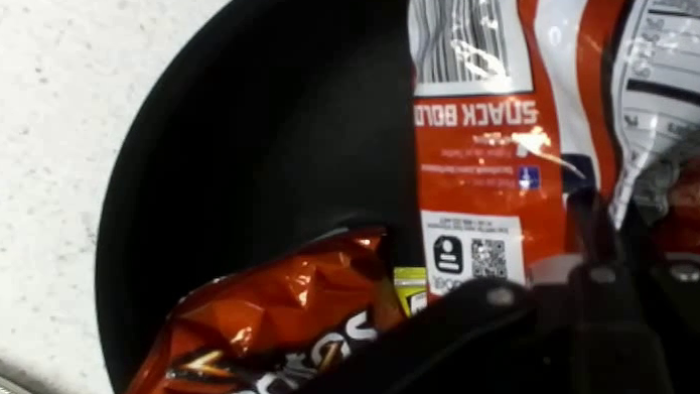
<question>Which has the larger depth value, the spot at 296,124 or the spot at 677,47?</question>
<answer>The spot at 296,124</answer>
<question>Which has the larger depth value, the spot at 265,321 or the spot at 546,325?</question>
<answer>The spot at 265,321</answer>
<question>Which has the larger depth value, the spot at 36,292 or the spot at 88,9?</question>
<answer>The spot at 36,292</answer>
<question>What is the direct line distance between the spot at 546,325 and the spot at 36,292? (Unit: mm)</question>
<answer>284 millimeters</answer>
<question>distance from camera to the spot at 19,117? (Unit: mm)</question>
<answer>321 millimeters</answer>
